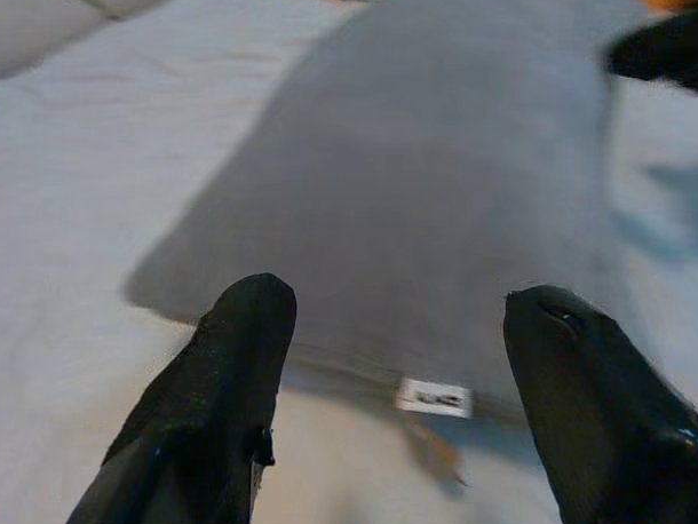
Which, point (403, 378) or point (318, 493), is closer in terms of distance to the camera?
point (403, 378)

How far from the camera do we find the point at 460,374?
7.55 inches

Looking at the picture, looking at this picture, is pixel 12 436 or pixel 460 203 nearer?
pixel 460 203

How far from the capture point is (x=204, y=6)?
2.679 ft

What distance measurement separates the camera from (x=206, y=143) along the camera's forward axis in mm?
488

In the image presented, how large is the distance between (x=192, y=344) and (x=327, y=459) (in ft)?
0.63

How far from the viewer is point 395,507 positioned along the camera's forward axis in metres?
0.22

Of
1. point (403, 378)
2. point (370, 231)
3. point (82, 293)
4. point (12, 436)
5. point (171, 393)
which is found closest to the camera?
point (171, 393)

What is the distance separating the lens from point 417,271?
8.53 inches

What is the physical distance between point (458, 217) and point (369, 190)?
0.05 meters

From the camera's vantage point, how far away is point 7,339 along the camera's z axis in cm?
35.0

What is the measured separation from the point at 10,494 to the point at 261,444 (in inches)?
10.85

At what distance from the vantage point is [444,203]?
235mm

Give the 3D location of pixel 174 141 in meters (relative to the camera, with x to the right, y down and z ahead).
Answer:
(-0.187, -0.129, 0.505)

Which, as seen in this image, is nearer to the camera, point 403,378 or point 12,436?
point 403,378

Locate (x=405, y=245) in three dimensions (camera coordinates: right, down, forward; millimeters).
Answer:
(27, -8, 224)

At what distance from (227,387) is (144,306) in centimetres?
20.3

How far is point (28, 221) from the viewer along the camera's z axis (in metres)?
0.46

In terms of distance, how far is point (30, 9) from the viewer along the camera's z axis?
82.6cm

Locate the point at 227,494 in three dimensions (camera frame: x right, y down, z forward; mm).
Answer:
(-17, 33, 65)

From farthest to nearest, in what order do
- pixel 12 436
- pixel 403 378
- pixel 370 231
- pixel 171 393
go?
pixel 12 436
pixel 370 231
pixel 403 378
pixel 171 393

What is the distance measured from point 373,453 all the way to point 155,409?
0.655ft

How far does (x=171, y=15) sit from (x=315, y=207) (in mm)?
753
